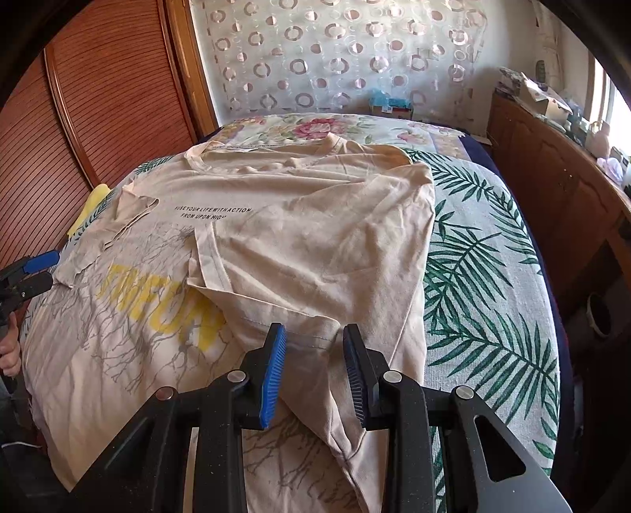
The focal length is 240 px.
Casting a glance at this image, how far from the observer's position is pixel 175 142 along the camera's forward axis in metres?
1.01

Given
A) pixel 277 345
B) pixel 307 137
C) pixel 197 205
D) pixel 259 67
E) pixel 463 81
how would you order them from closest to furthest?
pixel 277 345, pixel 197 205, pixel 307 137, pixel 463 81, pixel 259 67

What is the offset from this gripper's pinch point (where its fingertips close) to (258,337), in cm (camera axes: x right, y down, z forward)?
(-3.2, 0.0, 0.5)

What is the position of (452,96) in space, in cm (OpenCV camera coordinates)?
(103.6, -131.5, 131.2)

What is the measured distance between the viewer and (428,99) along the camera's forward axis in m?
1.40

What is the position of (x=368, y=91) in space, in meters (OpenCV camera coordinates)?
(0.413, -1.366, 1.502)

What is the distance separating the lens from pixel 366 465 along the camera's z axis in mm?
91

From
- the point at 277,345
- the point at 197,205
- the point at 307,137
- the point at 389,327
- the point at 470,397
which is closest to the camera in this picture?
the point at 470,397

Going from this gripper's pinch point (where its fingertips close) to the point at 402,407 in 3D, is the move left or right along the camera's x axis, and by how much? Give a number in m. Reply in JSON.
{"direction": "right", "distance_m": 0.025}

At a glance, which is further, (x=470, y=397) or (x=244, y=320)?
(x=244, y=320)

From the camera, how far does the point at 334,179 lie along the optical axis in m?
0.24

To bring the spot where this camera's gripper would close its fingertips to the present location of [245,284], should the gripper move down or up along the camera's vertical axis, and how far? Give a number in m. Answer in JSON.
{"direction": "up", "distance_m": 0.029}

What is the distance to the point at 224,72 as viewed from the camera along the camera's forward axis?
1.53 metres

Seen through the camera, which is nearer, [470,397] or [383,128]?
[470,397]

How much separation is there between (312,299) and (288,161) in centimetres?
19.2

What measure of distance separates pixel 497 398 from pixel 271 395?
4.93 inches

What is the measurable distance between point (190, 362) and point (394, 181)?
217mm

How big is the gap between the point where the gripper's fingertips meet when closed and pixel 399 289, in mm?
55

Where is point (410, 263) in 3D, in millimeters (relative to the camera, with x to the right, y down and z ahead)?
(60, -6, 148)

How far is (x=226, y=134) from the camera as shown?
1.06 m

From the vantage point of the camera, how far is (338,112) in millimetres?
1687

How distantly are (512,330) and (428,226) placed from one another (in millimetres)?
97

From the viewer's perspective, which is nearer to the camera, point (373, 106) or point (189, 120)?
point (189, 120)

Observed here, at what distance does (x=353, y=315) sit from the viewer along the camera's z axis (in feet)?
0.44

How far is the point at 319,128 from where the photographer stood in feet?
3.37

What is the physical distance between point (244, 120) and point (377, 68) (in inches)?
42.39

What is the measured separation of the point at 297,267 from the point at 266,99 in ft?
7.05
